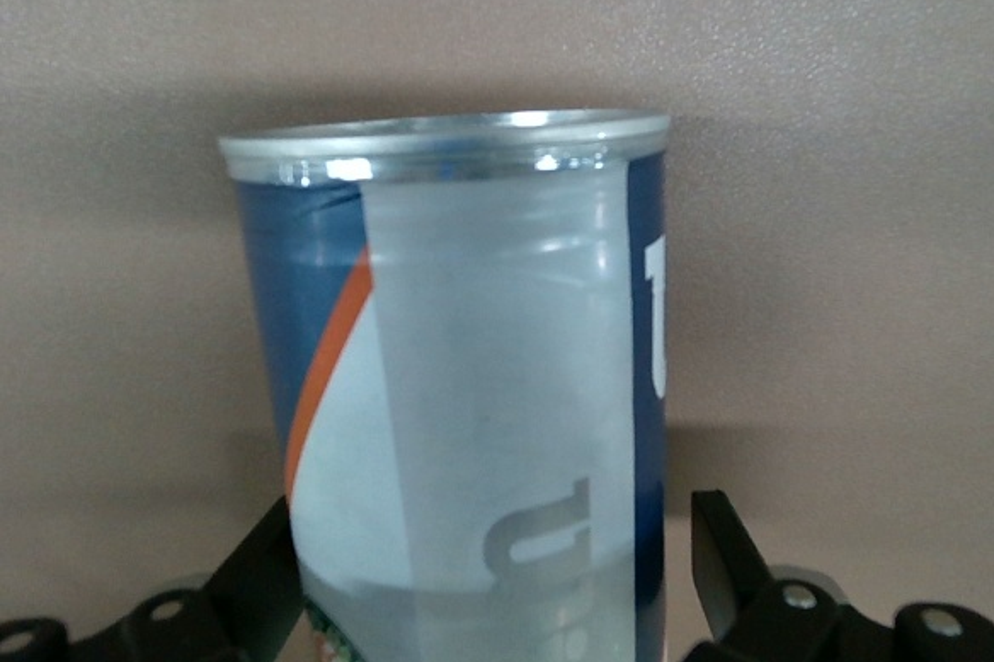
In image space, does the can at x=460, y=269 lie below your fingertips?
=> No
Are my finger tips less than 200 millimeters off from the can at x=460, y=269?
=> Yes
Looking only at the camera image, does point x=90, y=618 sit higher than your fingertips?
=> No
